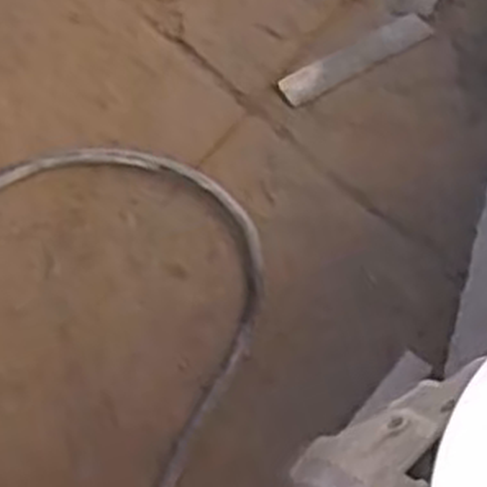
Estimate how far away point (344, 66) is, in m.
0.548
